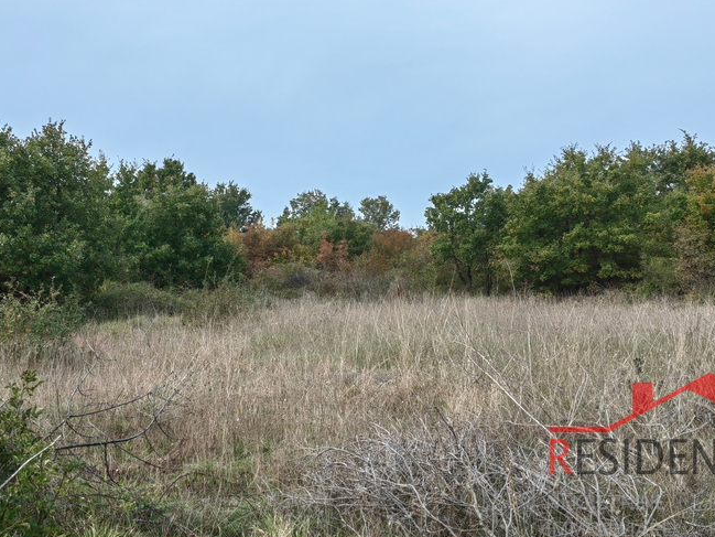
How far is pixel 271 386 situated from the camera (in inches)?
233

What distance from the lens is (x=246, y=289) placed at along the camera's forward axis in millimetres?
16029

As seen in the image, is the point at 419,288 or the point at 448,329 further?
the point at 419,288

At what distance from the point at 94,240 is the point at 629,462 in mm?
15004

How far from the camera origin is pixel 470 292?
2118 centimetres

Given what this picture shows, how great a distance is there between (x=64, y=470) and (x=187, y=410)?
2.29 m

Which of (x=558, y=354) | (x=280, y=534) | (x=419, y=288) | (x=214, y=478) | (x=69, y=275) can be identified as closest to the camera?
(x=280, y=534)

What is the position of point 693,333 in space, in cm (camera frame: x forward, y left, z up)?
(671, -395, -76)

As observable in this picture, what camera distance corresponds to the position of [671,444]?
344 centimetres

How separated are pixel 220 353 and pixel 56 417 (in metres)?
2.90

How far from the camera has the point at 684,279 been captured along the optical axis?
55.5 ft

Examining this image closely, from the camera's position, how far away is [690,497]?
3044mm

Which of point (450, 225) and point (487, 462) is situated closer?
point (487, 462)

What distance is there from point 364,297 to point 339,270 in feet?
31.6

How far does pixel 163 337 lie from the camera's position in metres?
9.15

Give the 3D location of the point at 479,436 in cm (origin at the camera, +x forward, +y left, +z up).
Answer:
(352, -76, -105)

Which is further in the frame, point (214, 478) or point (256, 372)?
point (256, 372)

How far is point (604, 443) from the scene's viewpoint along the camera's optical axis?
3504 millimetres

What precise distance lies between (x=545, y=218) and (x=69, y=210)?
15377mm

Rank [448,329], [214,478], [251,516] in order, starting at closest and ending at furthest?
[251,516] < [214,478] < [448,329]

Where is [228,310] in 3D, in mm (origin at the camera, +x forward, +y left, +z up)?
(12413, 2935, -951)

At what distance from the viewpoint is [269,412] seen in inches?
206

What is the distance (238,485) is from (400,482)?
4.54 feet
